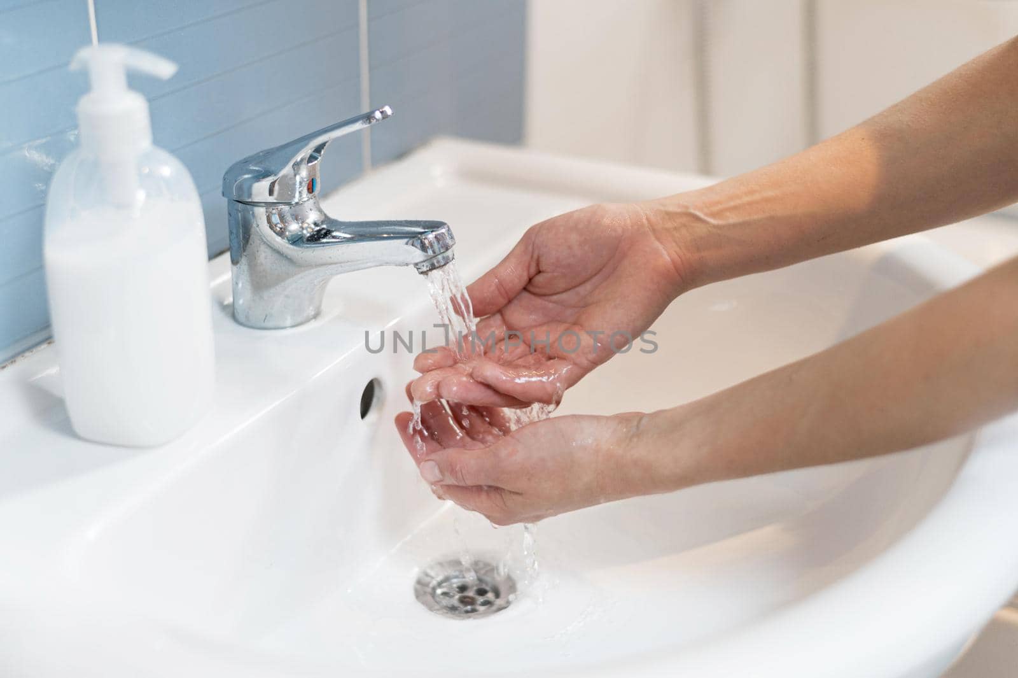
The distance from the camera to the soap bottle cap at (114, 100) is 70.0 cm.
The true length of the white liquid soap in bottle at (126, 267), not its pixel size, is 18.7 cm.
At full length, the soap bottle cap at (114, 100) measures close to 5.0 cm.
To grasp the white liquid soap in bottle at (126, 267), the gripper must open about 7.4 cm.
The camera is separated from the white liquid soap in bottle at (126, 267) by 72.0 cm.
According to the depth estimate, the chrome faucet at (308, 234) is 83.7 cm from the camera.
